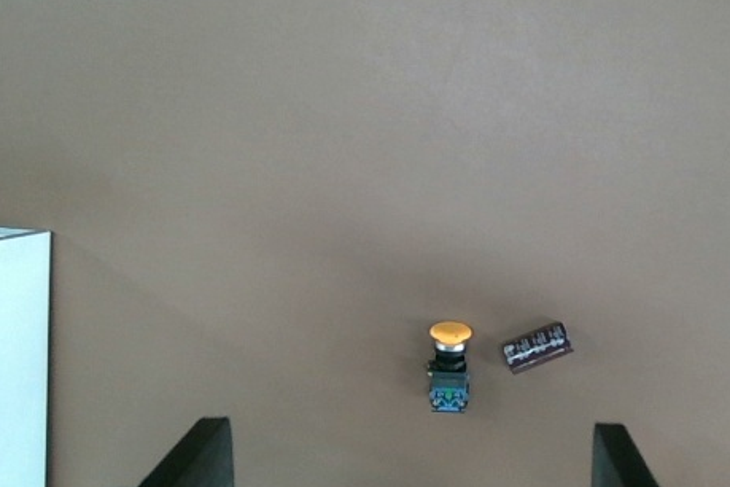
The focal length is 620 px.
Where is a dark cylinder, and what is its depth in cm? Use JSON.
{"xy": [535, 349], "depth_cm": 57.4}
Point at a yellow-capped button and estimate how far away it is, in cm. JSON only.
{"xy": [447, 368], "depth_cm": 57.9}
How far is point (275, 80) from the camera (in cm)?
57.8
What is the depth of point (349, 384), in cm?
60.9
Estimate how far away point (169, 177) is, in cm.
59.2
